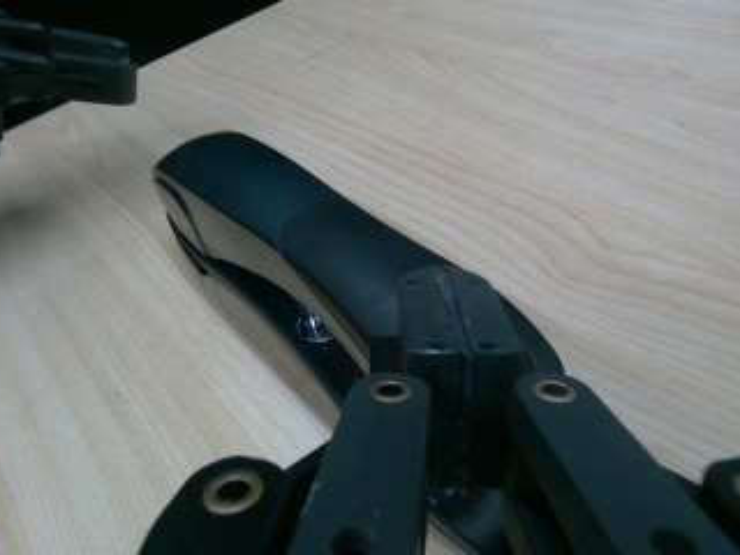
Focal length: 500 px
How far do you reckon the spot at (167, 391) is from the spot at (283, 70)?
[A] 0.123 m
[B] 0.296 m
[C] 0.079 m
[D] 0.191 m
[B] 0.296 m
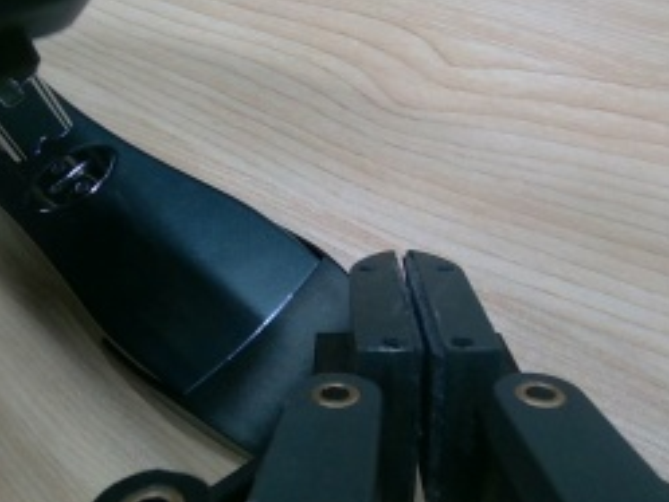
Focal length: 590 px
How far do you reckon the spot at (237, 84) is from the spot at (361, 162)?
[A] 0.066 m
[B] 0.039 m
[A] 0.066 m
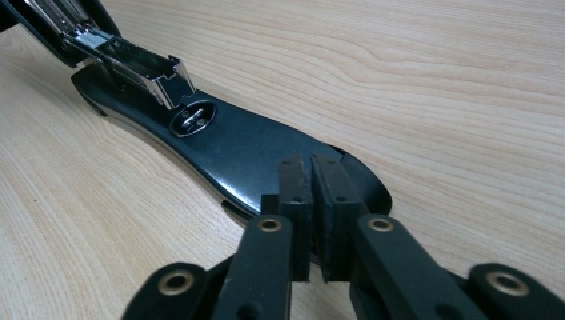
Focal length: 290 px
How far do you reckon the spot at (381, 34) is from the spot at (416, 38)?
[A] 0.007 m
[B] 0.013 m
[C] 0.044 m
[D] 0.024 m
[D] 0.024 m
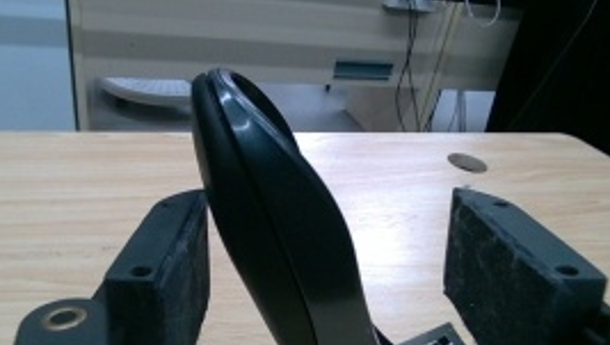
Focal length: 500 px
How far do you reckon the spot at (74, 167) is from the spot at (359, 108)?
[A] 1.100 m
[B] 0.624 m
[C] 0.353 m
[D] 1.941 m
[D] 1.941 m
